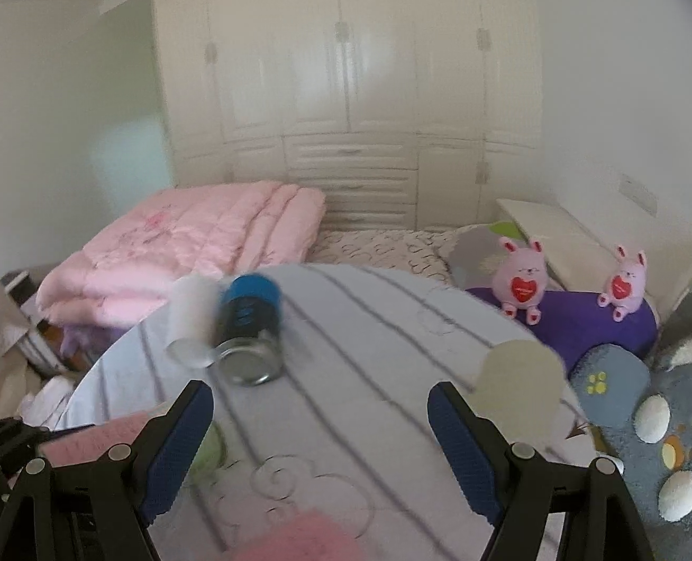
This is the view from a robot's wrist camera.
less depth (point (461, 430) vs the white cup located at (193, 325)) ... point (461, 430)
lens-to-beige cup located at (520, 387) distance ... 20.3 cm
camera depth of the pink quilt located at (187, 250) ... 92.7 cm
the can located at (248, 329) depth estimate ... 27.8 cm
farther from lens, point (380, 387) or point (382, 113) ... point (382, 113)
